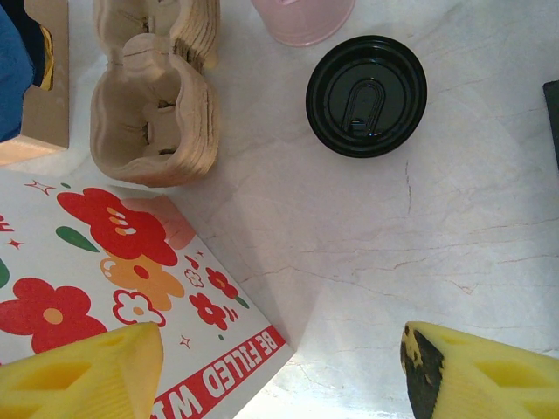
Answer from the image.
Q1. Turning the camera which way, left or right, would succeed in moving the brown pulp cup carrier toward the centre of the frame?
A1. left

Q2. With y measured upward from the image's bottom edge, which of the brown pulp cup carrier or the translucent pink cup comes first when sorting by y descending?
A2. the translucent pink cup

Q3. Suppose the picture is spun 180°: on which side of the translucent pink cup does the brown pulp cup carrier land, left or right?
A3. right

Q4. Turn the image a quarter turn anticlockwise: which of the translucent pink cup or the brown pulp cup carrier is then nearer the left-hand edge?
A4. the translucent pink cup

